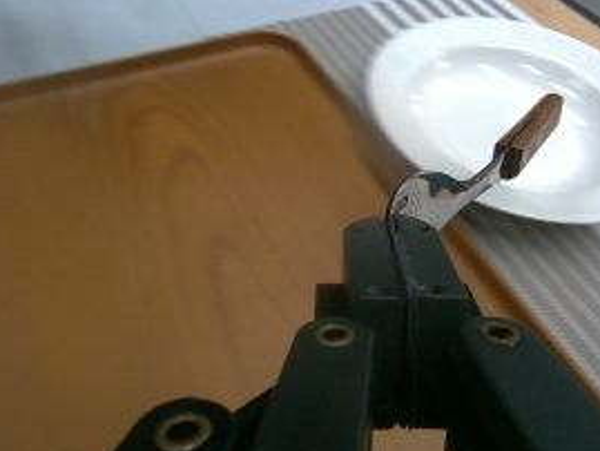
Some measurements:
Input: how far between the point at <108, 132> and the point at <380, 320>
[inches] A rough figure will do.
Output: Roughly 11 inches.
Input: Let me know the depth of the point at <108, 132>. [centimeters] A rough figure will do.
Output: About 32 centimeters.
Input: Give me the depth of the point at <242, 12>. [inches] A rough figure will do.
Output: Estimated at 17 inches.
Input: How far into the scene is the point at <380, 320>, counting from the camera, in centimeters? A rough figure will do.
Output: That's 8 centimeters.
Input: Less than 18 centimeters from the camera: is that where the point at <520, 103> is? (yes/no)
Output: No
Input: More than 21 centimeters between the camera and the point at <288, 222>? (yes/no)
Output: Yes
